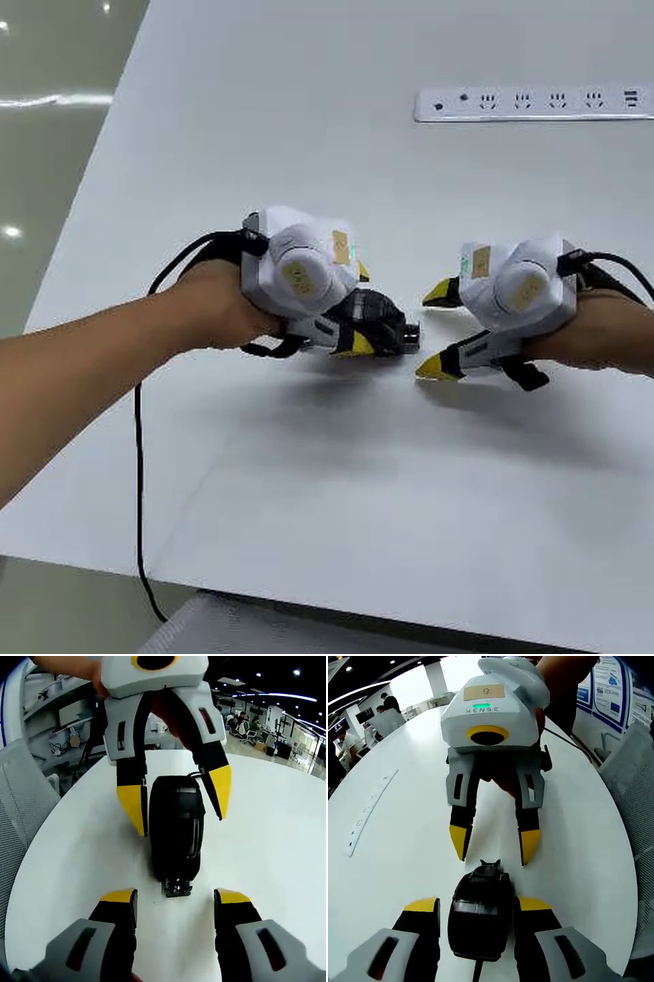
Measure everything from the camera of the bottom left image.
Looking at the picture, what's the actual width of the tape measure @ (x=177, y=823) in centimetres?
The tape measure @ (x=177, y=823): about 4.5 cm.
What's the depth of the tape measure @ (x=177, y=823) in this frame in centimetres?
Its depth is about 10.7 cm.
